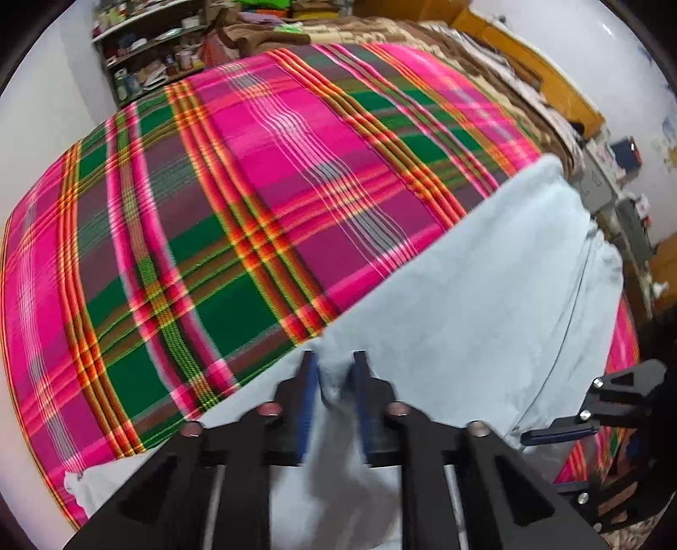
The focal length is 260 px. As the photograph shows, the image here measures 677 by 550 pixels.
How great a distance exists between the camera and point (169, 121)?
0.168 meters

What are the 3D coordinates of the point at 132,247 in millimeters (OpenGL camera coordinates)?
(-138, 28, -135)

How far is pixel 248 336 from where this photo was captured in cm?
13.5

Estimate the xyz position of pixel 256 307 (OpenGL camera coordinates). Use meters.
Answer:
(-0.045, -0.010, -0.140)

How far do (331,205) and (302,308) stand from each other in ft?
0.232

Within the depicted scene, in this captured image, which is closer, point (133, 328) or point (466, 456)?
point (466, 456)

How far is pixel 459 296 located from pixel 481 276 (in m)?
0.027

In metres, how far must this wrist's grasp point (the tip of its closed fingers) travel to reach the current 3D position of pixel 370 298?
0.039

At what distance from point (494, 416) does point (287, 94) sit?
0.318 metres

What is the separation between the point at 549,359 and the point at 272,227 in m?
0.234

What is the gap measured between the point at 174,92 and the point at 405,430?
340 mm

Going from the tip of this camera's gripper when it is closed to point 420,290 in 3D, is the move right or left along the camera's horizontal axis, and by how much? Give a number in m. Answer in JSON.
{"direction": "right", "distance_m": 0.050}

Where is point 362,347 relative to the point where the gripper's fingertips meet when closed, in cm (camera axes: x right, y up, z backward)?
(1.3, 0.4, -0.7)

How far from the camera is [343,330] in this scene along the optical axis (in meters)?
0.138

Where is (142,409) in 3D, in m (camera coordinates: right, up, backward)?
(-0.114, -0.070, -0.110)

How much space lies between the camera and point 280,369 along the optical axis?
0.128m

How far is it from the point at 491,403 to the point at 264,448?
147 mm

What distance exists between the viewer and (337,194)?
170 mm

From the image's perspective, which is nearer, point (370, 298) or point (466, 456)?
point (466, 456)

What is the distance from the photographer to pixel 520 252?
0.181 m

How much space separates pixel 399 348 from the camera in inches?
5.53

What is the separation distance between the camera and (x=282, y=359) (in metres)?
0.130

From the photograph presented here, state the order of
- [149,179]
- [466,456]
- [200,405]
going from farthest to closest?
1. [149,179]
2. [200,405]
3. [466,456]

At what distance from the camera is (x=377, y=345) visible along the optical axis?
5.48 inches

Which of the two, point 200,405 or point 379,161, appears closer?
point 200,405

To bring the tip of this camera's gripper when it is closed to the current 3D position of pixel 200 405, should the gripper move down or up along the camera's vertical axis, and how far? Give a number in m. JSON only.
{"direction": "down", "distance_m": 0.028}

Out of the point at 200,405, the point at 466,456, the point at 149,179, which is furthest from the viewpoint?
the point at 149,179
